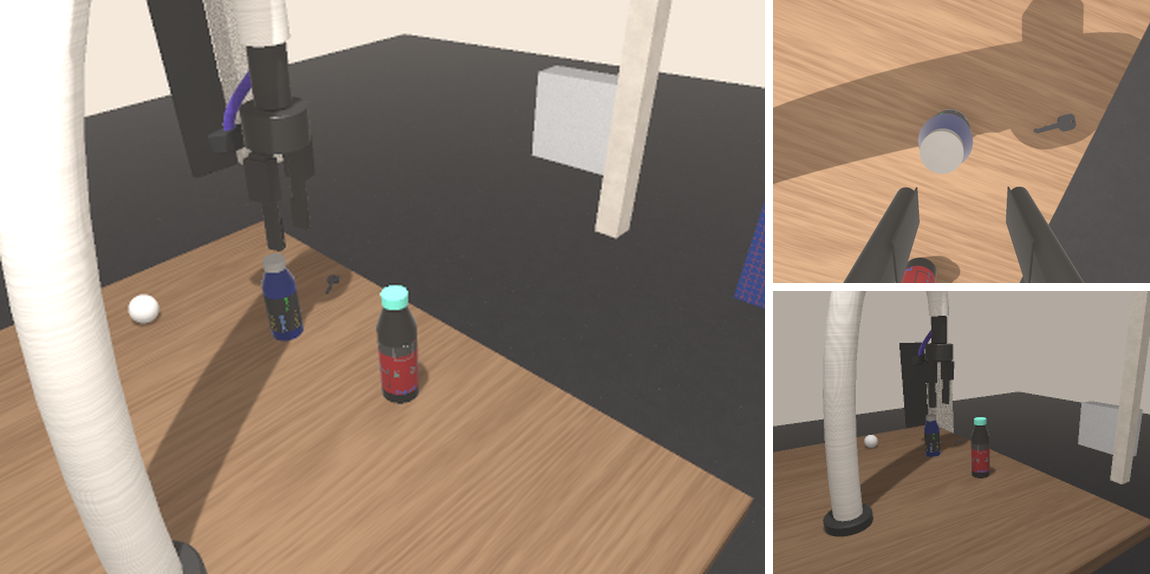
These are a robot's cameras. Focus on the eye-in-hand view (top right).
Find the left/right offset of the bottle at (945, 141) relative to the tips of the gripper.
left by 12 millimeters
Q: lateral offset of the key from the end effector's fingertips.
right by 119 millimeters
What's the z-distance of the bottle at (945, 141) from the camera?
147 millimeters
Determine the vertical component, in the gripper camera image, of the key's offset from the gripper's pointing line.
up by 18 millimeters
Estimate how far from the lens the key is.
264 millimeters
